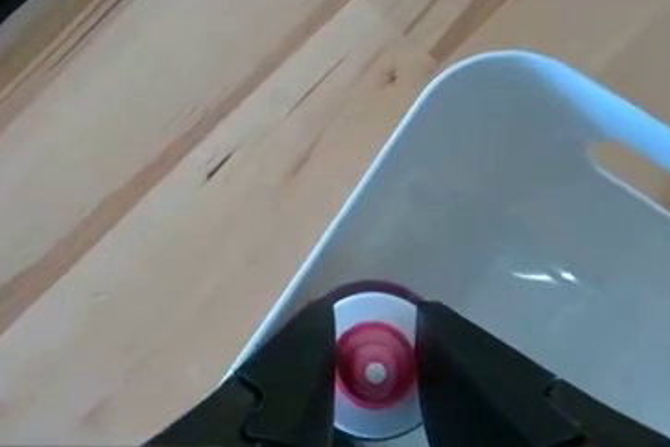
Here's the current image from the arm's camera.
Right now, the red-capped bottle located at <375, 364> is 1 centimetre from the gripper tips.
